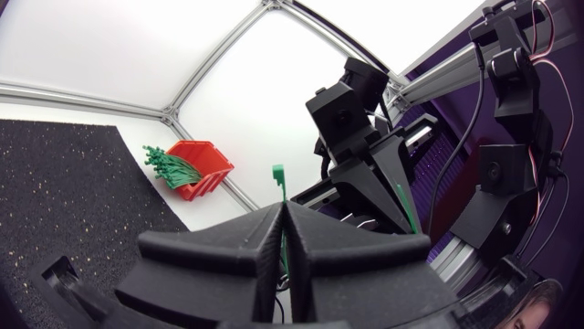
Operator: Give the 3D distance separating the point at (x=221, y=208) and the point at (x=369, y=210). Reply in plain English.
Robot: Close to 628 mm.
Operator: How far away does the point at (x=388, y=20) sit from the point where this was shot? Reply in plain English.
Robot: Around 479 mm.
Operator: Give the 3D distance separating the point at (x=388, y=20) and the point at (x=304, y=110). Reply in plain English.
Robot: 466 mm
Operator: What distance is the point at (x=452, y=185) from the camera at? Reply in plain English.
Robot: Approximately 1774 mm.
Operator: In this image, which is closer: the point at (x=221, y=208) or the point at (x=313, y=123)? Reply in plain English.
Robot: The nearer one is the point at (x=221, y=208).
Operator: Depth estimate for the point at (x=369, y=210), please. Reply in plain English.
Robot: Roughly 145 mm.
